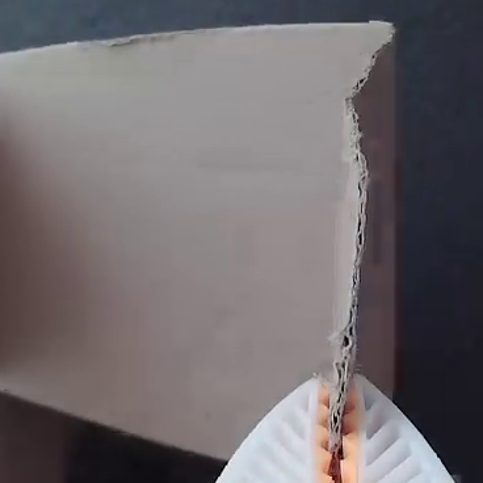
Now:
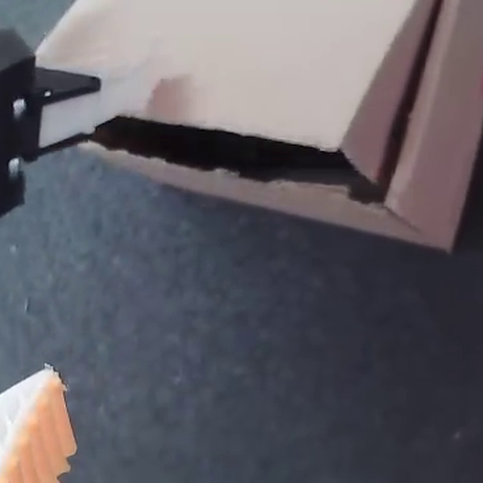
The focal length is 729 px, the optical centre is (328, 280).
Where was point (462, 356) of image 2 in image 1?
out of view
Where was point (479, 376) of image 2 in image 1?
out of view
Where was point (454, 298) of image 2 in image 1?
out of view
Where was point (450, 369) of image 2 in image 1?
out of view
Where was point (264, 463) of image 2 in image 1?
out of view
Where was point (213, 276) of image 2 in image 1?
out of view
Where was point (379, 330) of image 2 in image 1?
out of view
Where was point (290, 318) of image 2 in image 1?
out of view
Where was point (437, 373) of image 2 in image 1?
out of view
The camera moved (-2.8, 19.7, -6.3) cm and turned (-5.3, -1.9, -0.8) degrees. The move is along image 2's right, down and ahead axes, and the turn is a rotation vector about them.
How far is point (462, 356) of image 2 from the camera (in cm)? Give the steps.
In image 1: out of view, so can't triangulate
Depth by eye ≈ 32.4 cm
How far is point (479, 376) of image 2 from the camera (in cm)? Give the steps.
In image 1: out of view, so can't triangulate
Depth by eye ≈ 31.9 cm
